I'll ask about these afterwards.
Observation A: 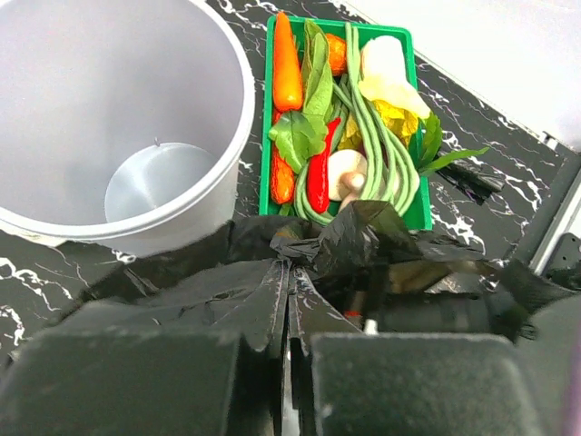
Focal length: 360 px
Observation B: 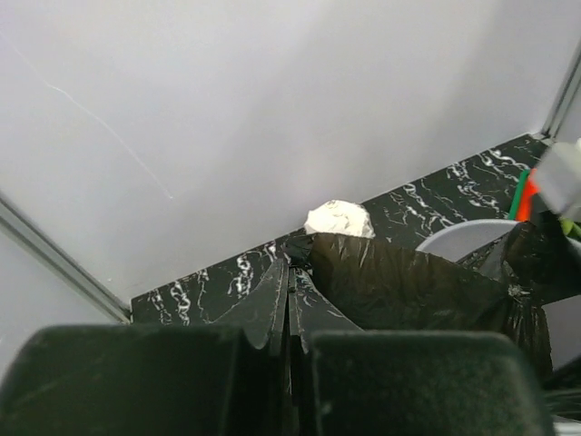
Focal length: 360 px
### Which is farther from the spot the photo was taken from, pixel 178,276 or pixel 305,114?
pixel 178,276

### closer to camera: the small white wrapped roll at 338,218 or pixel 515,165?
small white wrapped roll at 338,218

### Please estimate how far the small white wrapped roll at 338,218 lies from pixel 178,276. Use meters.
0.397

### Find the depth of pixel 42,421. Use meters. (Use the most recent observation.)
0.029

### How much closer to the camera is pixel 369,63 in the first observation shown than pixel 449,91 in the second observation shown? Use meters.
0.173

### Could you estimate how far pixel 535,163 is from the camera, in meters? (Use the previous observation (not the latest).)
0.631

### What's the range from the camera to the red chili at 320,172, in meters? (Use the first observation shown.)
0.506

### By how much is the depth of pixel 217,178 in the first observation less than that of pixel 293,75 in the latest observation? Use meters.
0.317

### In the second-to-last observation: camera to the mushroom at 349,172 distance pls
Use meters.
0.523

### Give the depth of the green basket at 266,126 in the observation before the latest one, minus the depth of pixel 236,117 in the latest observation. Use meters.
-0.086

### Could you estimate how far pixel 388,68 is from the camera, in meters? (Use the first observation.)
0.560

